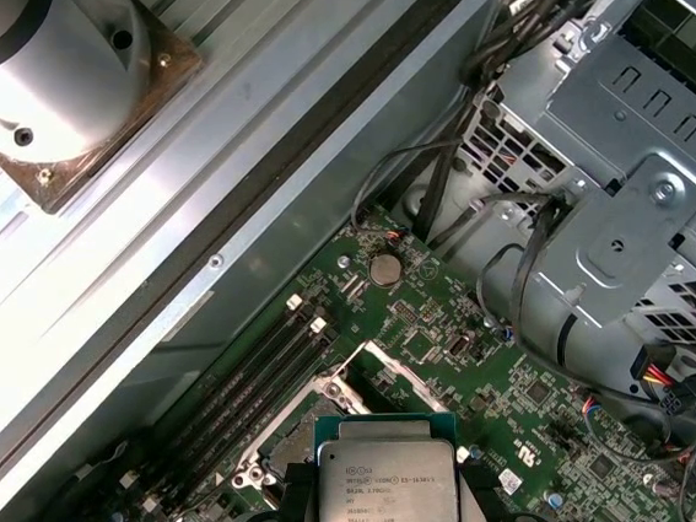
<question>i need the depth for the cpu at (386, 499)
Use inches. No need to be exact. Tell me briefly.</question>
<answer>The distance between the lens and the cpu at (386, 499) is 6 in.</answer>
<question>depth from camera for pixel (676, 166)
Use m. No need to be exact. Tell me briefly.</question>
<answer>The estimated depth of pixel (676, 166) from the camera is 0.24 m.</answer>
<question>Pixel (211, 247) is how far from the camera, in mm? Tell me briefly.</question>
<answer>The z-distance from the camera to pixel (211, 247) is 172 mm.</answer>
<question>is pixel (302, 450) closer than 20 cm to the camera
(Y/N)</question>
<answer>N.</answer>
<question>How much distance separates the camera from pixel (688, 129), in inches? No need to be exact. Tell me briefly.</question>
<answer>Pixel (688, 129) appears at a camera distance of 9 in.</answer>
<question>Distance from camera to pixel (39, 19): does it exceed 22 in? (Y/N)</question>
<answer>N.</answer>
